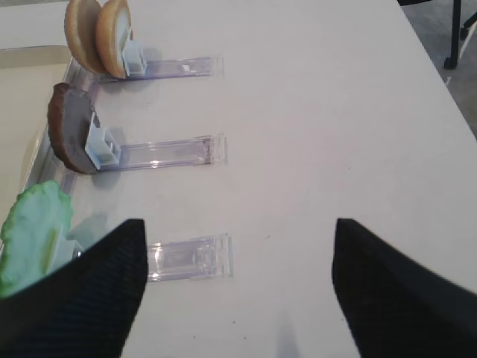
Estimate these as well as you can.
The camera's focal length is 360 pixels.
Lateral offset, tool tip to the racked lettuce at x=34, y=230? Tell me briefly. From here, 14.6 centimeters to the left.
